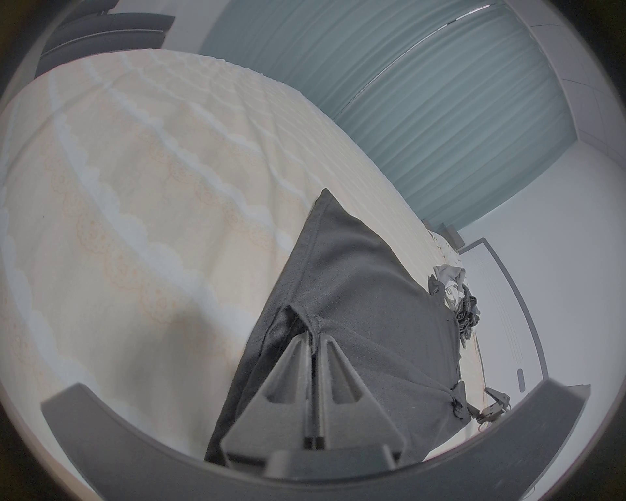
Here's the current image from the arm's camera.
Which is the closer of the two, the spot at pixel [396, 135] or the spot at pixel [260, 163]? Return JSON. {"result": "spot at pixel [260, 163]"}
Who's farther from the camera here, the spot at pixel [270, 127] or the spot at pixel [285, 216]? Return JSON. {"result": "spot at pixel [270, 127]"}
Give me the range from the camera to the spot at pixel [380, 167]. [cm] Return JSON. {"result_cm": 139.7}
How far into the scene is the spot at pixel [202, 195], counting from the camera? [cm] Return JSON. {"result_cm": 10.8}
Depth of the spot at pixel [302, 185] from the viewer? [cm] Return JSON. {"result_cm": 21.0}
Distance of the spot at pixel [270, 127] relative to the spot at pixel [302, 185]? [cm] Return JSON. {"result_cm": 14.3}
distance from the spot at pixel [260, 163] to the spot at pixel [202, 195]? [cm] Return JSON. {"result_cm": 8.7}
